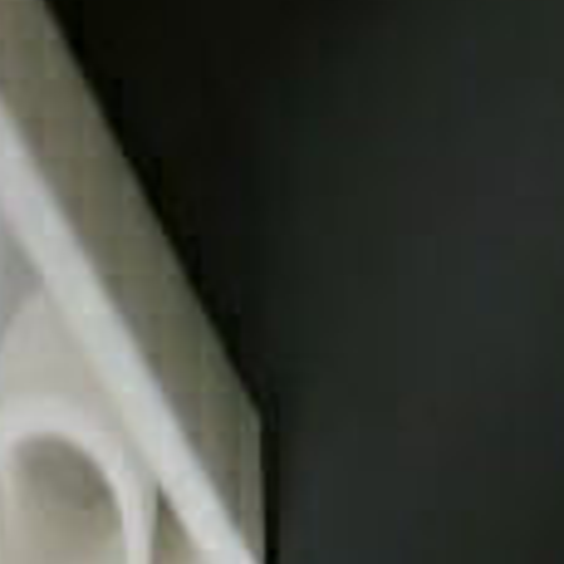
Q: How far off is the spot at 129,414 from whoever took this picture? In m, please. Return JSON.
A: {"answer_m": 0.121}
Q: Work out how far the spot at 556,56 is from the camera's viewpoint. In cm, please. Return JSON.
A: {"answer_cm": 14.3}
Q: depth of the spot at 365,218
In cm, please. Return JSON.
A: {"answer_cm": 14.8}
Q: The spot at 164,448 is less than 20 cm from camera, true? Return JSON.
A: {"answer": true}
